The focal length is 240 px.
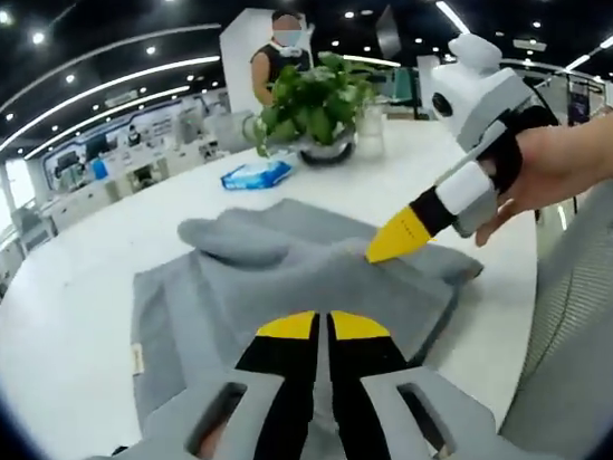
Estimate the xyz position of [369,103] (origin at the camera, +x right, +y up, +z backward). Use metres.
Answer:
(0.168, 0.342, -0.560)

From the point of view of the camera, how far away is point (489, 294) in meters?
0.18

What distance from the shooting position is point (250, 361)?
0.07 m

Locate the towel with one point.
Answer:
(287, 288)

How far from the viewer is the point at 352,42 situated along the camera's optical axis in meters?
3.94

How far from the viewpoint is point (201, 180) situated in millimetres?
755

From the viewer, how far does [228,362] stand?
170 millimetres

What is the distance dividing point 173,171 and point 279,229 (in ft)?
8.07

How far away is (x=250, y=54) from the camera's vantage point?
275.5cm

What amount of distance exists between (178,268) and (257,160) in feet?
2.13

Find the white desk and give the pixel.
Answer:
(74, 309)

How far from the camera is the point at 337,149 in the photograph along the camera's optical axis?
0.58 metres

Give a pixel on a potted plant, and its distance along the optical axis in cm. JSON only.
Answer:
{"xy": [314, 111], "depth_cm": 49.9}

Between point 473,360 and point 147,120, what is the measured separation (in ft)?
20.75

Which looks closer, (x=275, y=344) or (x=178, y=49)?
(x=275, y=344)

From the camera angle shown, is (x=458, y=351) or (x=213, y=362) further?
(x=213, y=362)

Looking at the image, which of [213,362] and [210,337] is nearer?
[213,362]

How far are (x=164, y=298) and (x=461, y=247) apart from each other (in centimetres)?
38.1

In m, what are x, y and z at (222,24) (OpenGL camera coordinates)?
(-1.472, 3.376, -2.633)

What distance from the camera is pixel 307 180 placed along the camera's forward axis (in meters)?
0.56
